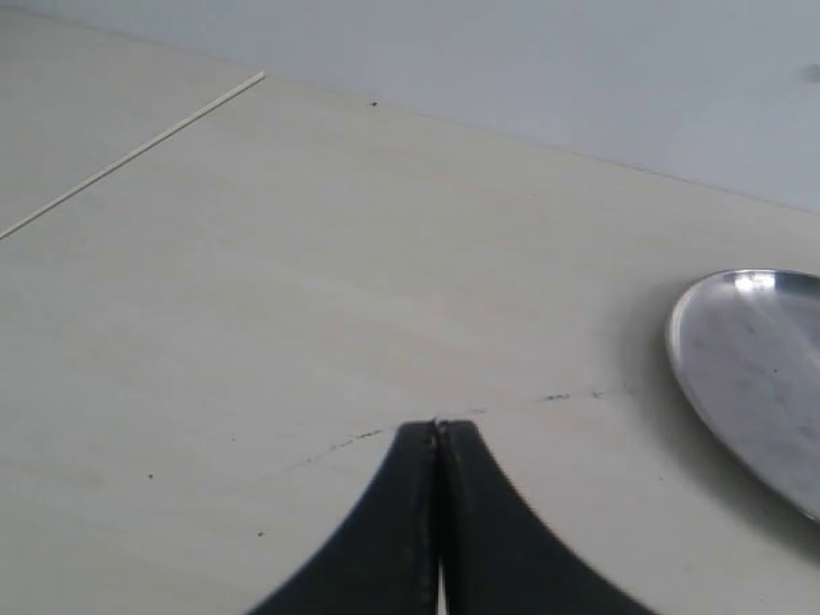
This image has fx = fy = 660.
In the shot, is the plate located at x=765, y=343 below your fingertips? No.
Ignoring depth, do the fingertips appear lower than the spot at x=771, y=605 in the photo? No.
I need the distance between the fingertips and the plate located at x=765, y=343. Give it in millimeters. ~399 mm.
